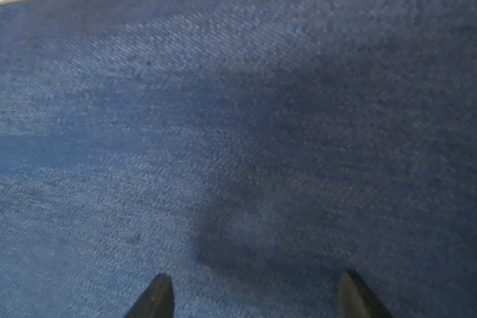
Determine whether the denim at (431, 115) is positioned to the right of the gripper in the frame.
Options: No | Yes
Yes
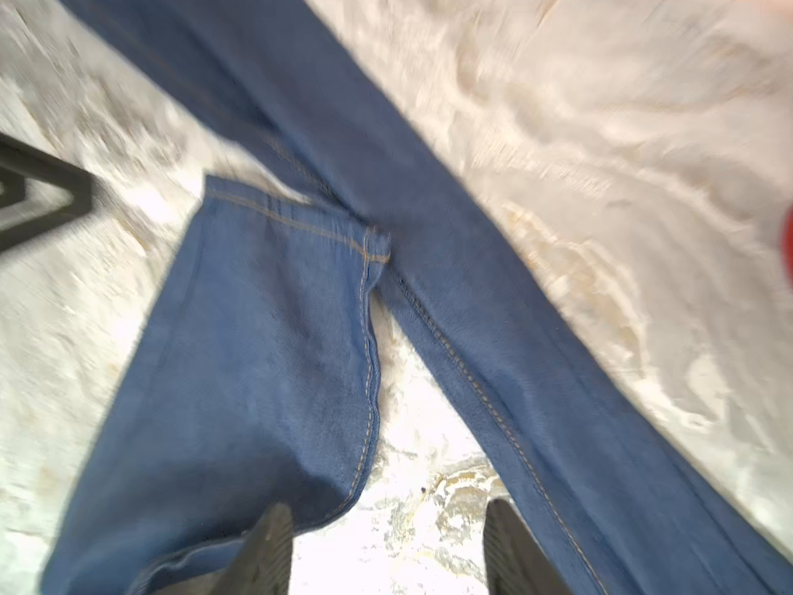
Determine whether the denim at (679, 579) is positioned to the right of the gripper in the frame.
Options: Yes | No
Yes
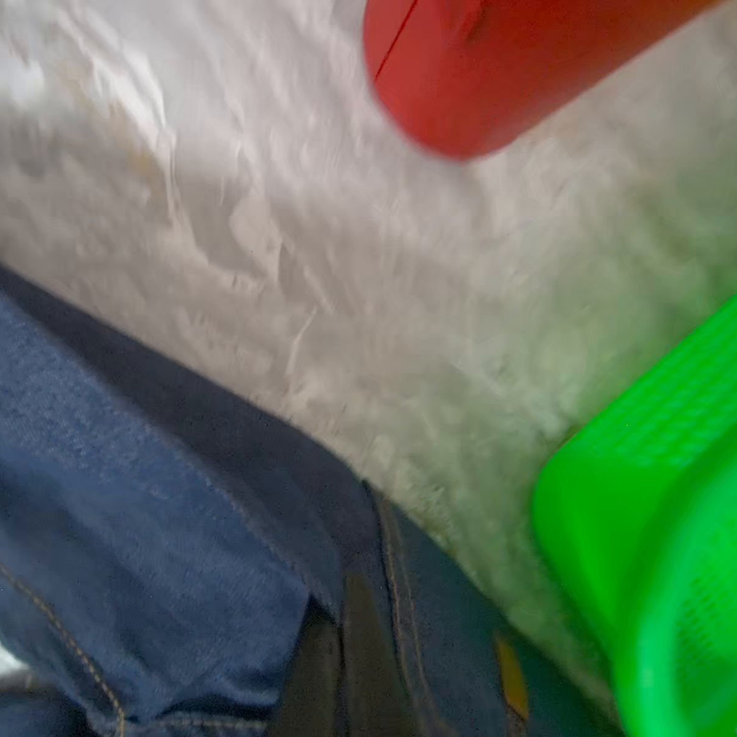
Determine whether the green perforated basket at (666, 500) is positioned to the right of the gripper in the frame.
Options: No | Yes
Yes
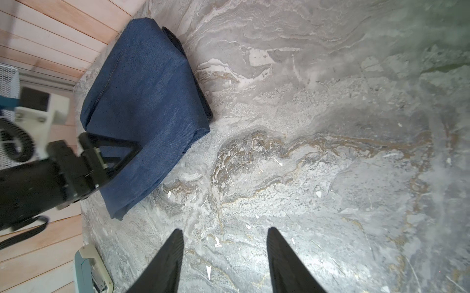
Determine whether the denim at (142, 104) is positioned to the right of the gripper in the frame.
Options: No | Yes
No
